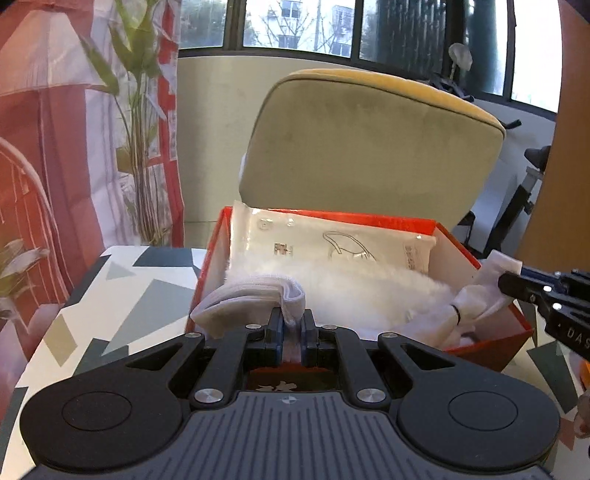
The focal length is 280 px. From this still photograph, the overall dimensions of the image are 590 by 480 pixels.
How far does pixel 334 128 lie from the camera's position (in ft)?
1.091

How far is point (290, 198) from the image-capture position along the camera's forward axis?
16.89 inches

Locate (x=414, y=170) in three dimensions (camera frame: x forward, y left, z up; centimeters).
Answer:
(37.1, -18.5, 11.9)

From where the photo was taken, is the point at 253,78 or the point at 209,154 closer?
the point at 253,78

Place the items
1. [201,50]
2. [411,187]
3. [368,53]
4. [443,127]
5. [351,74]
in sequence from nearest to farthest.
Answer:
[351,74] → [443,127] → [411,187] → [201,50] → [368,53]

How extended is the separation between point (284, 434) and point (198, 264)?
42.8 cm

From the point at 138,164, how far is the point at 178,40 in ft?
1.276

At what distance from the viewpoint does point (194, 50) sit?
3.986ft

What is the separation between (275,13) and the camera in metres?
1.182

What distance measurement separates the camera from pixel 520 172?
94.1 cm

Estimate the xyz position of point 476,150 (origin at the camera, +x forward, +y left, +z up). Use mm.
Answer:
(345, -297, 157)

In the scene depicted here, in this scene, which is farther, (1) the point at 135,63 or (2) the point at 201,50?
(2) the point at 201,50

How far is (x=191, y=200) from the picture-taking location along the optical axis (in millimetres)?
1600

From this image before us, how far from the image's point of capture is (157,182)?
2.089ft

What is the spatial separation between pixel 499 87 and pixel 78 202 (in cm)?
202.6

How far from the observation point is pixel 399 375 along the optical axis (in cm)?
7.1

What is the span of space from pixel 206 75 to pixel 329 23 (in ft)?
2.681

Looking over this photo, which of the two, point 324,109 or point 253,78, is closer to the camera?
point 324,109

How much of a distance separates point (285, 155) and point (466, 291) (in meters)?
0.294

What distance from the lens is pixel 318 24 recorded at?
1.250m

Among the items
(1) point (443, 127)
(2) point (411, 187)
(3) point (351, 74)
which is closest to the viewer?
(3) point (351, 74)

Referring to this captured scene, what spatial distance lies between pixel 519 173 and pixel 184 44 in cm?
194.4

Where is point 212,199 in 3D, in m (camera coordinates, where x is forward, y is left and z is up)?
(1.623, 0.473, 0.303)
